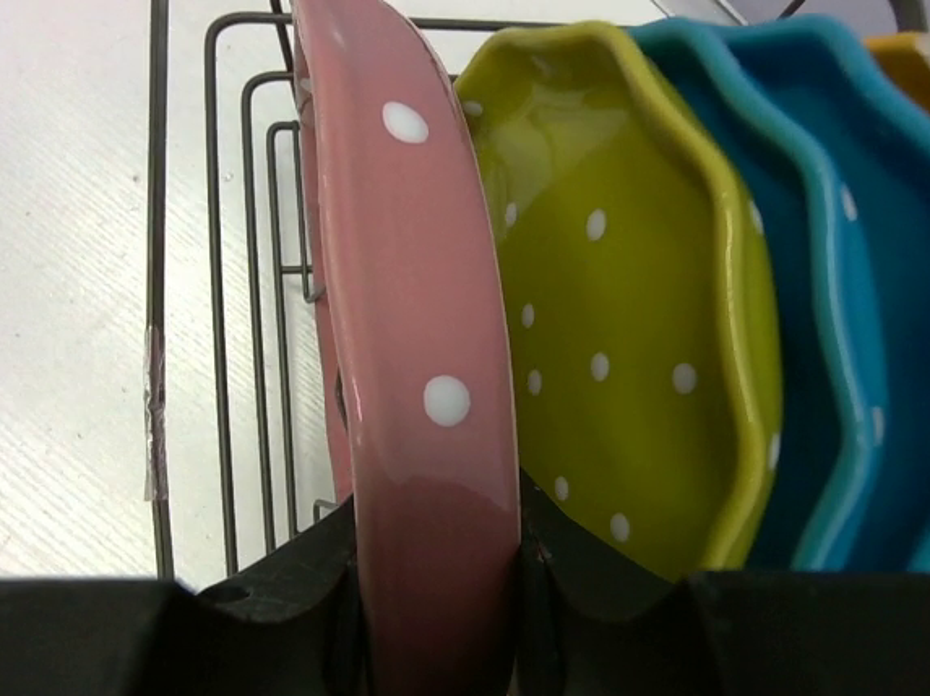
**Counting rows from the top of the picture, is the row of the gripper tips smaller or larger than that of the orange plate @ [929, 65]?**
larger

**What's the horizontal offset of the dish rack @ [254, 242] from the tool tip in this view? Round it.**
9 centimeters left

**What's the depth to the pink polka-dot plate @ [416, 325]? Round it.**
9 centimeters

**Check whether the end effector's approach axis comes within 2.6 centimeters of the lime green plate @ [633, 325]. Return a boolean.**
false

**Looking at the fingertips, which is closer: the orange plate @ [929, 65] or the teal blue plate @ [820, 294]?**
the teal blue plate

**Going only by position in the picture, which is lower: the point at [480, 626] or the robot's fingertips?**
the point at [480, 626]

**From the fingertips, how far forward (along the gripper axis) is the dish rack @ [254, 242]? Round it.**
15 centimeters

